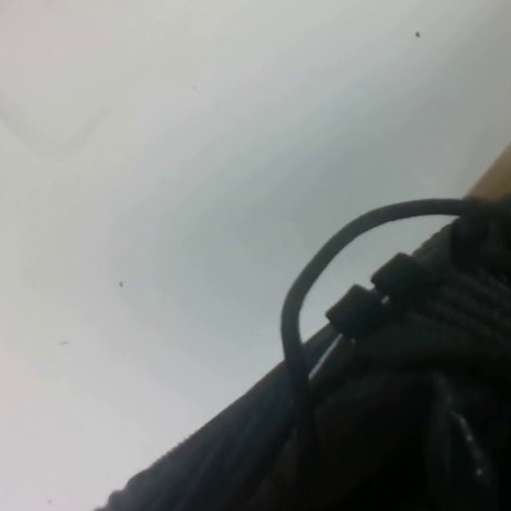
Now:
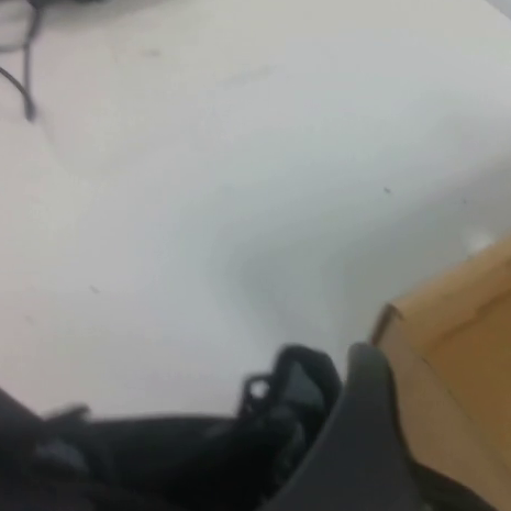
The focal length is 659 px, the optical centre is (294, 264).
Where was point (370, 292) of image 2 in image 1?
[435, 180]
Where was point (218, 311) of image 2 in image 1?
[264, 266]
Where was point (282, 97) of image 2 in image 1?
out of view
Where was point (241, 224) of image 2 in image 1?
[256, 154]
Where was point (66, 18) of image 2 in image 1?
out of view
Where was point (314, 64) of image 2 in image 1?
out of view
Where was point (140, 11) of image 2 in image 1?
out of view
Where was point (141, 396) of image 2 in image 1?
[212, 393]
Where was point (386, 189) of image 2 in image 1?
[413, 44]
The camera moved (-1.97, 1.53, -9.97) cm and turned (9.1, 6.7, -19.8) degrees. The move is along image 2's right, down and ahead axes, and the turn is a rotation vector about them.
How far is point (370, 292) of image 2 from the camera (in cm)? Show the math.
Match in image 1: (435, 180)
Lens distortion: small
Without the rotation = (435, 180) rotated by (-9.1, -6.7, 19.8) degrees = (359, 322)
Shift in y = 322 - 292 = 30 px
Pixels from centre = 322 - 264 = 58 px
Depth = (focal length * move down - pixels from centre * move ahead) / shift = (659 * 1.53 - 58 * (-9.97)) / 30 = (1008.27 - (-578.26)) / 30 = 1586.53 / 30 = 52.9 cm
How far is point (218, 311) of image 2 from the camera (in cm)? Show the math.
Match in image 1: (264, 266)
Lens distortion: small
Without the rotation = (264, 266) rotated by (-9.1, -6.7, 19.8) degrees = (169, 346)
Shift in x = 169 - 218 = -49 px
Pixels from centre = 169 - 294 = -125 px
Depth = (focal length * move right - pixels from centre * move ahead) / shift = (659 * (-1.97) - (-125) * (-9.97)) / (-49) = (-1298.23 - 1246.25) / (-49) = -2544.48 / (-49) = 51.9 cm
